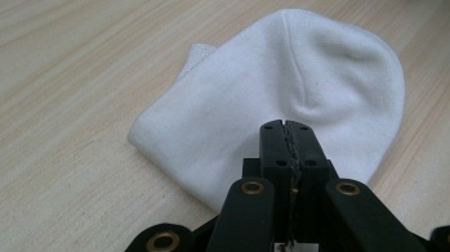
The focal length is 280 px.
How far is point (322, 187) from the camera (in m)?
0.073
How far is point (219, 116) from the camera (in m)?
0.096
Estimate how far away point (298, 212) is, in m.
0.075
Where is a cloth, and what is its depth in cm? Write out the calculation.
Location: (304, 70)
Opposite edges: (129, 133), (403, 81)
Span in the image = √((403 − 129)² + (133 − 81)²) = 279 px
Physical span ≈ 9.6 cm
Distance from the camera = focal length × physical span / span in the image = 280 × 9.6 / 279 = 9.6 cm
